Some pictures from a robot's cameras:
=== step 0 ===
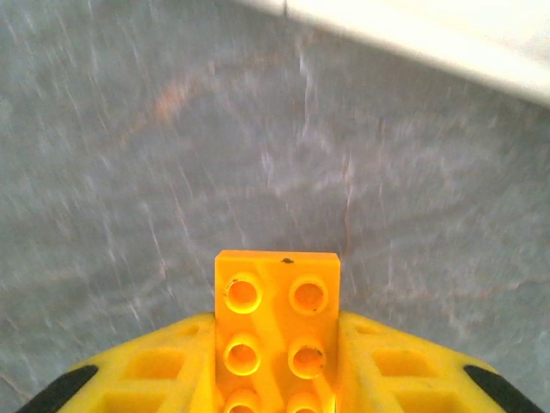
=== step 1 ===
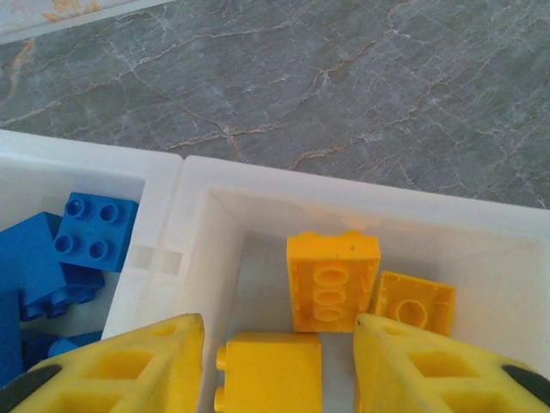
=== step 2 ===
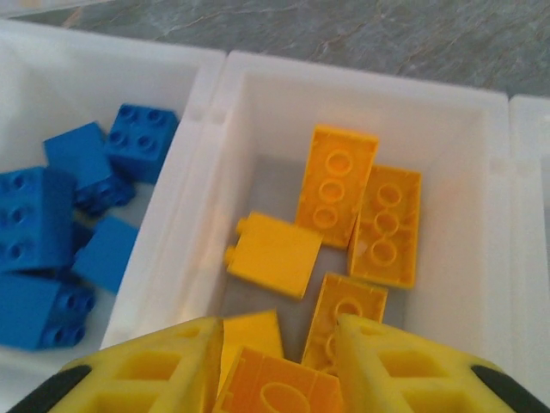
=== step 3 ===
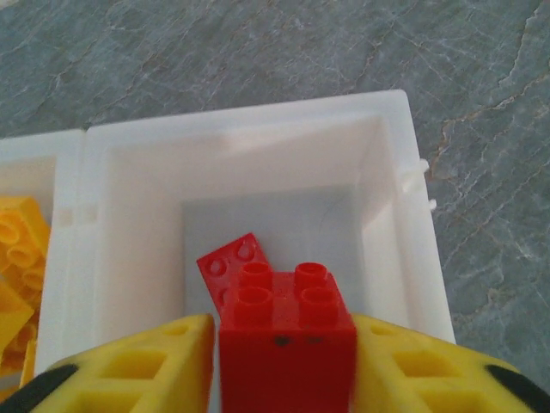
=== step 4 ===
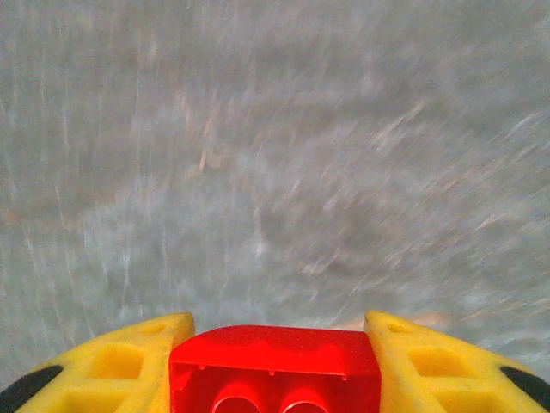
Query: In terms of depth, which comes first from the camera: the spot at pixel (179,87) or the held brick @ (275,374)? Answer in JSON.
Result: {"estimate": "held brick @ (275,374)"}
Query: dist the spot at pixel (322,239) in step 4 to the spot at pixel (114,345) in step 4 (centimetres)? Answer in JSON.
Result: {"estimate_cm": 10.5}
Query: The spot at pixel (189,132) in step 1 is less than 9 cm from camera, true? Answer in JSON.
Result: {"estimate": false}
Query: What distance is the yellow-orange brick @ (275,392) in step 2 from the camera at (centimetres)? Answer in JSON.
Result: {"estimate_cm": 9.7}
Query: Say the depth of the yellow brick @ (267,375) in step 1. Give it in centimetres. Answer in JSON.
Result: {"estimate_cm": 13.3}
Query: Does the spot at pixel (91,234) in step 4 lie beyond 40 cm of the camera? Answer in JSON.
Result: {"estimate": false}
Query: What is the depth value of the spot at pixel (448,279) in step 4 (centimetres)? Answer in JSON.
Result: {"estimate_cm": 14.7}
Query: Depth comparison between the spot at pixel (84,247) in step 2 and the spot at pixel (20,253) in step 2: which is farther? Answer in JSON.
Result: {"estimate": "spot at pixel (84,247) in step 2"}
